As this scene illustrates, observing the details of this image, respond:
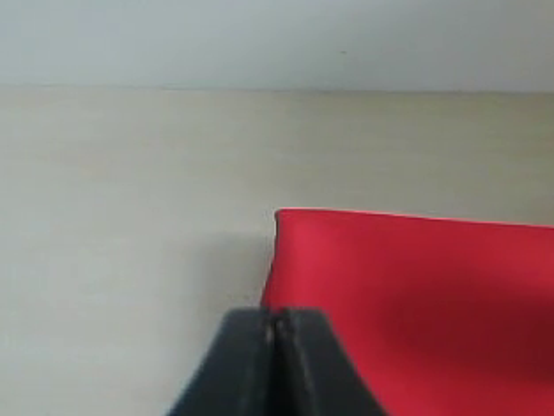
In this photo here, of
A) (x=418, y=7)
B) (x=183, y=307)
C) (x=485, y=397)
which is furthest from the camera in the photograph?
(x=418, y=7)

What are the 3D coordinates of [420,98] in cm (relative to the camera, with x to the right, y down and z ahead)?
(11.5, -8.8, 69.5)

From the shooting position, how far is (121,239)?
0.526m

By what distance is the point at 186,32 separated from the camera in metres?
0.688

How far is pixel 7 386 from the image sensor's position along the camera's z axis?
421mm

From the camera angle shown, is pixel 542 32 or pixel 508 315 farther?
pixel 542 32

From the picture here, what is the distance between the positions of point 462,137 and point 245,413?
1.860 feet

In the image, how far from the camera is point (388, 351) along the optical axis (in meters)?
0.420

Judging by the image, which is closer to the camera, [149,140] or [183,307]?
[183,307]

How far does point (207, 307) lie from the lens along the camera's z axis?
1.534 feet

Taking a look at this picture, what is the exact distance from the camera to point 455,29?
67.2 cm

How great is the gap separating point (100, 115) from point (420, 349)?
35.4 cm

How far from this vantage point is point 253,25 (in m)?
0.682

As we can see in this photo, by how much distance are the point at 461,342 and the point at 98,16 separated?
41.1 centimetres

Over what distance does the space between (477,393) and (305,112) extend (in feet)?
1.069

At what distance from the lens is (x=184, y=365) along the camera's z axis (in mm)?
420

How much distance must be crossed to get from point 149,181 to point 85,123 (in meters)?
0.110

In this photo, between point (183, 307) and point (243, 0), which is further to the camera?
point (243, 0)

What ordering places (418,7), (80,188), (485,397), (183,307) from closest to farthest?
(485,397)
(183,307)
(80,188)
(418,7)

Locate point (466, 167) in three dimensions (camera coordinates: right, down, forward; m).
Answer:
(0.129, -0.028, 0.594)

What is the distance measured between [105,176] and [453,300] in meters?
0.259

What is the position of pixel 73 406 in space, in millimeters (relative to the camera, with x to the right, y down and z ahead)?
(-93, 90, 409)

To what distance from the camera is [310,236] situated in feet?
1.639
